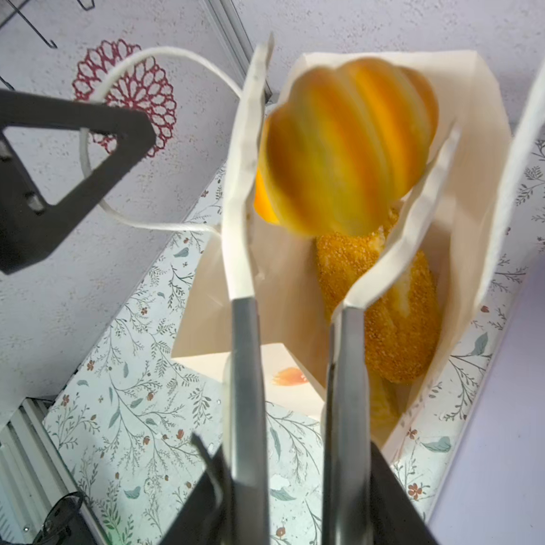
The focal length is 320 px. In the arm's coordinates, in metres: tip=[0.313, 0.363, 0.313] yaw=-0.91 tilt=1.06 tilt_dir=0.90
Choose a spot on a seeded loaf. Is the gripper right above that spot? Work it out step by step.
Seeded loaf: pixel (399, 316)
Spot straight below the gripper: (296, 459)
Offset right in the image ≈ 0.027 m
Offset up in the image ≈ 0.097 m
Image right, in the arm's axes = (cos(yaw), sin(yaw)) = (cos(-0.91), sin(-0.91)) = (0.614, -0.790)
Image up, in the arm's axes = (-sin(yaw), cos(yaw)) = (0.790, 0.614)
Move = offset right · image right + offset up · image up = 0.027 · (0.614, -0.790) + 0.097 · (0.790, 0.614) = (0.093, 0.038) m
Goal = tip + move = (0.313, 0.363) + (0.093, 0.038) = (0.406, 0.401) m
Length of the move = √(0.093² + 0.038²) = 0.100 m
Lined up (within 0.02 m)? 0.100 ≥ 0.02, so no
